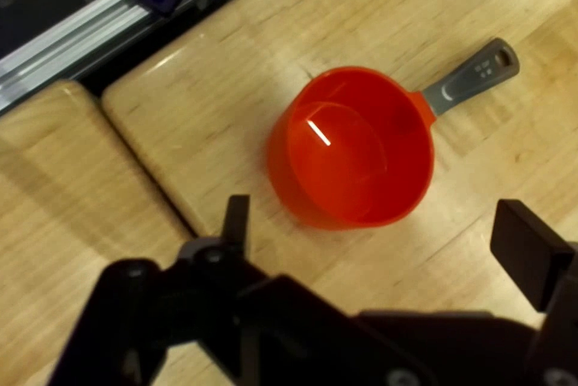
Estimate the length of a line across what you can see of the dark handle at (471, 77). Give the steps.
Actual size ≈ 1.5 cm
Endpoints: (463, 63), (480, 93)
Apparent size = √((480 − 463)² + (93 − 63)²) = 34 px
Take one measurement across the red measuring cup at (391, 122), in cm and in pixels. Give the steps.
Actual size ≈ 5.3 cm
Endpoints: (325, 71), (433, 154)
Apparent size = √((433 − 325)² + (154 − 71)²) = 136 px
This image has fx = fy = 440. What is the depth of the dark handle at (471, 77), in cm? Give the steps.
Distance = focal length × actual size ÷ apparent size = 440 × 1.5 ÷ 34 = 19.4 cm
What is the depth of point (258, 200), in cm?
19.9
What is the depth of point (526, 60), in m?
0.218
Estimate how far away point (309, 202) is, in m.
0.159
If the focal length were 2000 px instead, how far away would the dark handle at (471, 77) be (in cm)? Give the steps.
Distance = focal length × actual size ÷ apparent size = 2000 × 1.5 ÷ 34 = 88.2 cm
